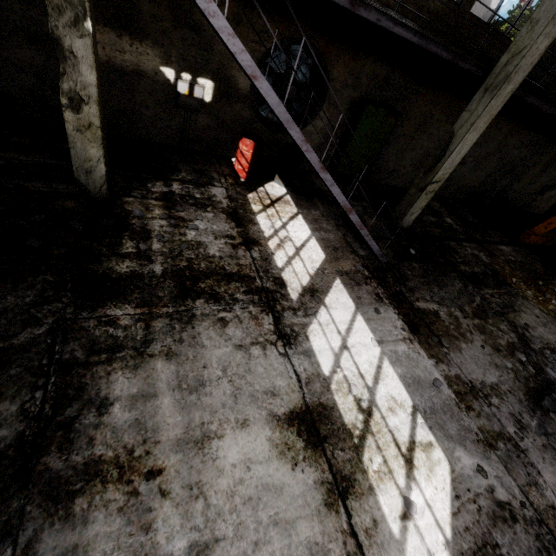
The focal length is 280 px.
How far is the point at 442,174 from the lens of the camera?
738cm

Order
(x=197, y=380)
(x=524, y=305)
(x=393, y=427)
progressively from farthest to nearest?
1. (x=524, y=305)
2. (x=393, y=427)
3. (x=197, y=380)

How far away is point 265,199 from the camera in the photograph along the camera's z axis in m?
7.18

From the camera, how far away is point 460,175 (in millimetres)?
12086

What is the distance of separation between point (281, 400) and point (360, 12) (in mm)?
6402

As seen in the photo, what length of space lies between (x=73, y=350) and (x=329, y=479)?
3.31 m

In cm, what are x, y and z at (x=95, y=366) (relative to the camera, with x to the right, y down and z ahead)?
(-211, 102, 320)

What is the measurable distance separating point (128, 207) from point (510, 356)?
8.33 metres

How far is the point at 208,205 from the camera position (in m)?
6.17

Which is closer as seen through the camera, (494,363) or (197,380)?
(197,380)

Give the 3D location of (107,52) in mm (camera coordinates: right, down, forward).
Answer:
(-3615, -4774, 5887)

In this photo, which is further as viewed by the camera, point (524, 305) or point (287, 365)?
point (524, 305)

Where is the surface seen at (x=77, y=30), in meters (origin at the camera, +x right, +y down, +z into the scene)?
(-2.55, -3.14, 3.54)

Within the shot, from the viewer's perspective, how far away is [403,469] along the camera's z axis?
351 centimetres

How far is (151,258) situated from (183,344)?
1700 millimetres

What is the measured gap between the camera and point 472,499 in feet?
11.6

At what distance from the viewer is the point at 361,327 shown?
198 inches

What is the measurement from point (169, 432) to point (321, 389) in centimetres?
200

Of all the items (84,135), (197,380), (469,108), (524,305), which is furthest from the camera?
(524,305)

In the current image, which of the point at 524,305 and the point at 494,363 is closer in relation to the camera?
the point at 494,363

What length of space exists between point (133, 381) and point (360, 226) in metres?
4.70

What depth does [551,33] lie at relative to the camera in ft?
17.9

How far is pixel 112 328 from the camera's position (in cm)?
357
